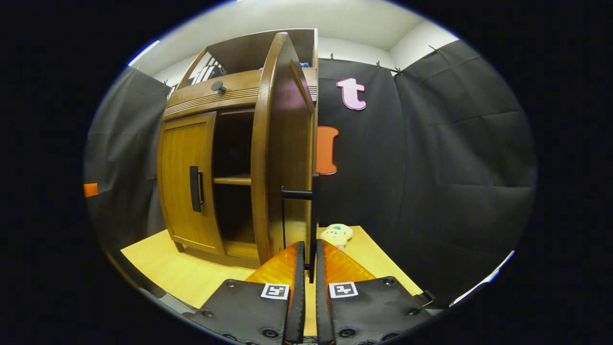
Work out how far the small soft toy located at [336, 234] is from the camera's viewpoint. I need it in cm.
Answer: That's 68.0cm.
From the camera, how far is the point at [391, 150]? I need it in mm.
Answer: About 876mm from the camera.
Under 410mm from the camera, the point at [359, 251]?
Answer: no
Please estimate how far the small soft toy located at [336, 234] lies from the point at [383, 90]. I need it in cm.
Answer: Around 112.1cm.
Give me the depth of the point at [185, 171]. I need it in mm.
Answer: The camera is 358mm from the point at [185, 171].
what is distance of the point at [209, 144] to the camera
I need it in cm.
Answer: About 35.6cm.
